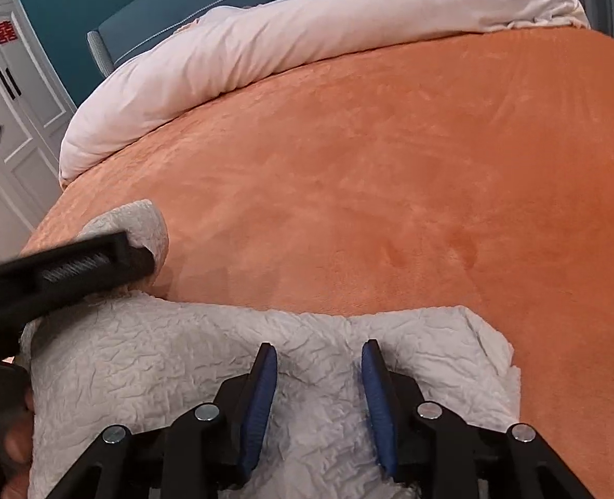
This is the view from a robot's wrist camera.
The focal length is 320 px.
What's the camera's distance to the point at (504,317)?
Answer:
about 12.1cm
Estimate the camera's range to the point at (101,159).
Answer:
about 79.7cm
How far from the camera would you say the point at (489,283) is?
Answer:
about 13.7cm
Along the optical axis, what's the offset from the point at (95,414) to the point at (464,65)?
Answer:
about 27.8cm
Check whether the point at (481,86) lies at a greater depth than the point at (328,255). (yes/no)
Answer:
yes
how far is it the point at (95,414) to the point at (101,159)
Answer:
about 95.3cm
